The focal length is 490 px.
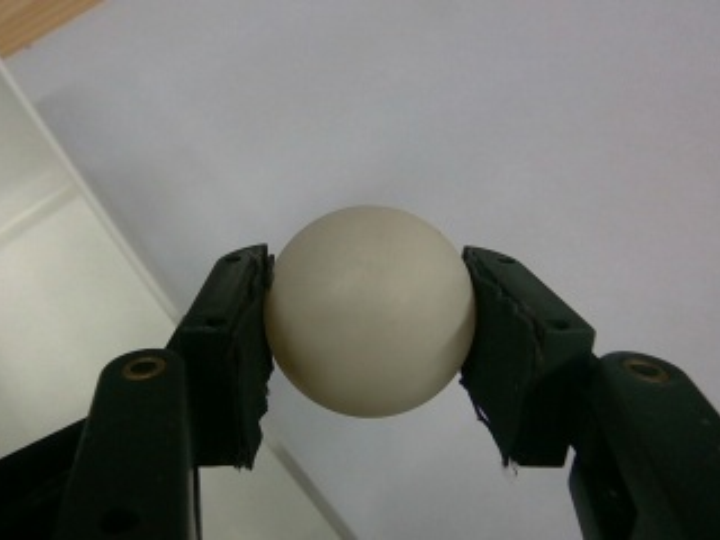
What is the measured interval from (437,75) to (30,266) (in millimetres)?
251

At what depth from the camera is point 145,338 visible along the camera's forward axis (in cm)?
23.1

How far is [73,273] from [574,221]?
261mm

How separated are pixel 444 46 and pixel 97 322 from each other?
253 millimetres

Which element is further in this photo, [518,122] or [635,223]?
[518,122]

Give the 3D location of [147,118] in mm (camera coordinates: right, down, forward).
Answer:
(-125, -90, 278)

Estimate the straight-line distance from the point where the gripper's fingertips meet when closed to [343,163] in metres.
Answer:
0.170

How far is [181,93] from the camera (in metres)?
0.284

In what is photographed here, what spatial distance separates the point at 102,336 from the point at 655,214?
0.944 feet

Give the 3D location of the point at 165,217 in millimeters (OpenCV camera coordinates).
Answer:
(-105, -28, 255)

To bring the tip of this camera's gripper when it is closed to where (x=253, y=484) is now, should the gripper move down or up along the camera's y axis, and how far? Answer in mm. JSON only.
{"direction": "down", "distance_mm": 87}

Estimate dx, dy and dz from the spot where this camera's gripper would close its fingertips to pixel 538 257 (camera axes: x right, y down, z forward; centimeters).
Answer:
(8.9, -1.4, 13.9)

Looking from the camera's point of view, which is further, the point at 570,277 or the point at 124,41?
the point at 124,41

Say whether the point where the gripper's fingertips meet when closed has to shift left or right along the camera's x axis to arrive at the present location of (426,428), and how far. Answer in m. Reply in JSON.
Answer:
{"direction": "right", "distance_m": 0.029}

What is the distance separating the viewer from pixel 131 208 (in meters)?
0.256

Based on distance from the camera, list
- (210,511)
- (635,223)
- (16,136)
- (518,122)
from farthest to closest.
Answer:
(518,122) > (635,223) > (16,136) > (210,511)

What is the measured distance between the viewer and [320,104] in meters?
0.284

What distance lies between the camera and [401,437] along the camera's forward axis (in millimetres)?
220

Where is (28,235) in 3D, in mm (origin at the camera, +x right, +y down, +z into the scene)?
(-178, -19, 247)

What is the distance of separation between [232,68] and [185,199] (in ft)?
0.303

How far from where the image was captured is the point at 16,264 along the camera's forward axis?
0.241 metres

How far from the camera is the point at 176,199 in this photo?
25.9 centimetres

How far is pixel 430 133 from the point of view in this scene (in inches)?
10.96

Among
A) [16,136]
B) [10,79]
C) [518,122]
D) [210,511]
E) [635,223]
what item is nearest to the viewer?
[10,79]

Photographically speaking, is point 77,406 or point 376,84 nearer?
point 77,406

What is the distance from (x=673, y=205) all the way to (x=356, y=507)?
22.0 centimetres

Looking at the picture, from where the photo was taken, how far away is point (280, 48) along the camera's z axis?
29.9cm
